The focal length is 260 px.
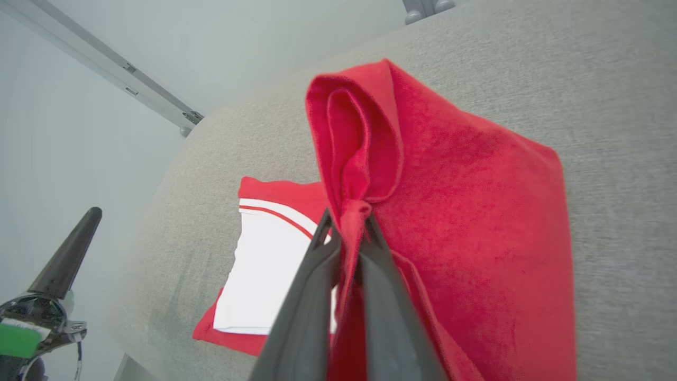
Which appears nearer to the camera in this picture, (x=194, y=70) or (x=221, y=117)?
(x=221, y=117)

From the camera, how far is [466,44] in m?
0.26

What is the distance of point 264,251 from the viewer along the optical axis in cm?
26.4

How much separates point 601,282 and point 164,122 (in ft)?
4.03

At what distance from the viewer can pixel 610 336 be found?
0.397ft

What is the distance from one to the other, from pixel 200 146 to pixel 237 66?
1.617 ft

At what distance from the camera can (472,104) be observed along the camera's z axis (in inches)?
8.56

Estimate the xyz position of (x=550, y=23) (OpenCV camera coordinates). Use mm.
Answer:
(189, -147, 220)

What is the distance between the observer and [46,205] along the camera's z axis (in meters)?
0.68

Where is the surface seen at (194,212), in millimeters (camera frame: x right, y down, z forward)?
(-209, 33, 384)

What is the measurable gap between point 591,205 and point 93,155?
109.6 centimetres

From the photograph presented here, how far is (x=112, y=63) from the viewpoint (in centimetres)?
87.0

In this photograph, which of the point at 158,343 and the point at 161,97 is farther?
the point at 161,97

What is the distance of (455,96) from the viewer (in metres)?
0.23

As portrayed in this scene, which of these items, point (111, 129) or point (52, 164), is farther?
point (111, 129)

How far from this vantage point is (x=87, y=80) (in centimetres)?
75.6

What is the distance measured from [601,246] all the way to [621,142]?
2.69 inches

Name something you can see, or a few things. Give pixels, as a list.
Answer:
- red cloth (450,212)
